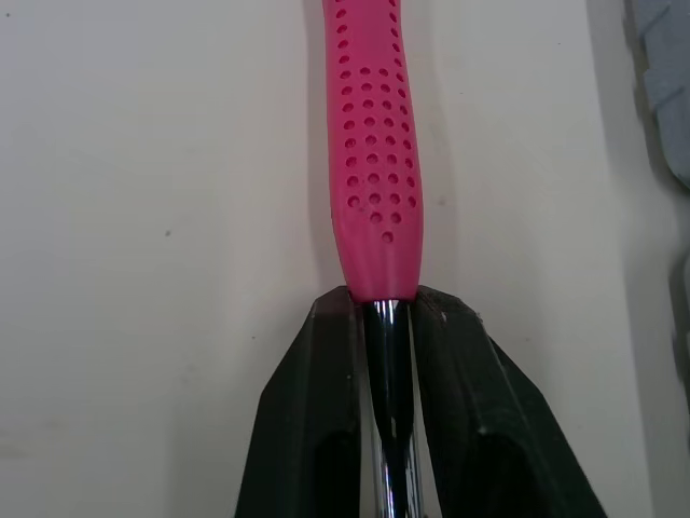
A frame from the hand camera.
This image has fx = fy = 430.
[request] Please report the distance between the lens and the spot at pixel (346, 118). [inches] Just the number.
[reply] 3.8
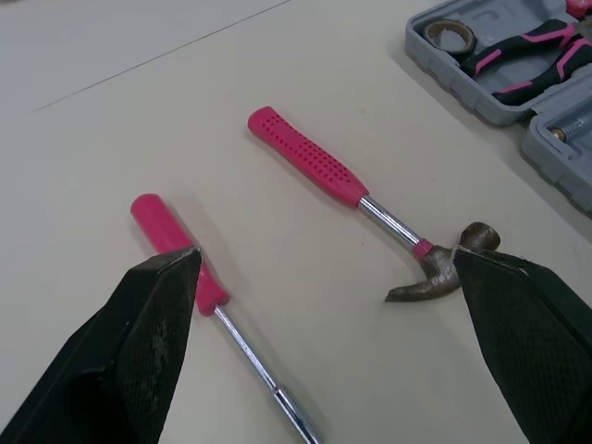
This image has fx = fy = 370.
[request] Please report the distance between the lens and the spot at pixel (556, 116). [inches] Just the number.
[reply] 9.3
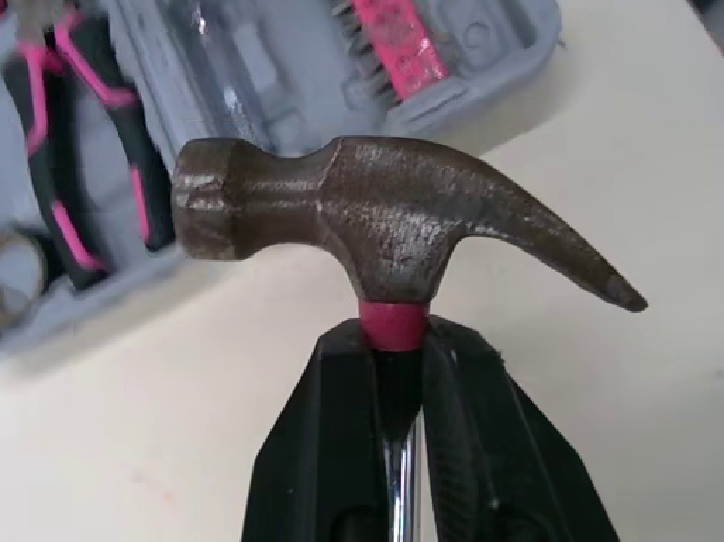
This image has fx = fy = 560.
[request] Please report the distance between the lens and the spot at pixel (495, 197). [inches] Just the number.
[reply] 3.6
